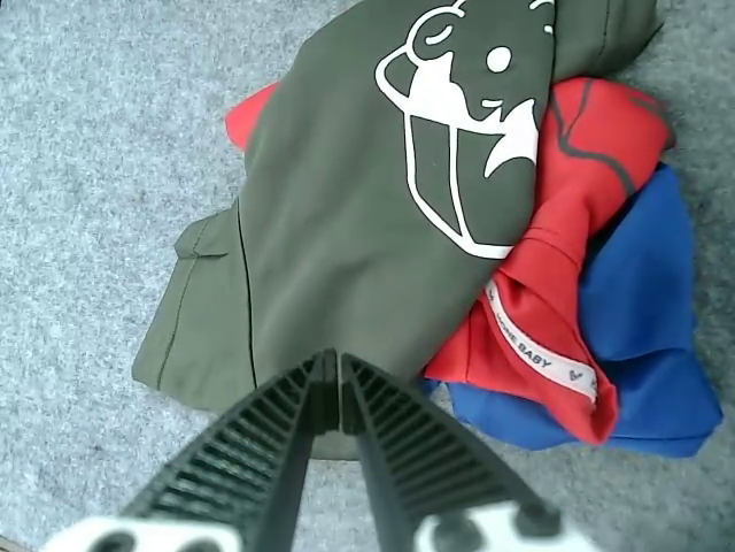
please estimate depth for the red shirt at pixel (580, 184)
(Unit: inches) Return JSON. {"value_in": 7.2}
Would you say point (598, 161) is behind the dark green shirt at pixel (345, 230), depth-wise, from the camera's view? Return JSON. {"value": false}
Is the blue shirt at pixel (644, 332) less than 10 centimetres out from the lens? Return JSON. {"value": false}
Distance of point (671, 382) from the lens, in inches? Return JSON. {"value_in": 8.0}
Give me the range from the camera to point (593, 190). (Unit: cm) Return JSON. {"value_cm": 18.1}
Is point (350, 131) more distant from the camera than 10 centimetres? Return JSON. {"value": true}
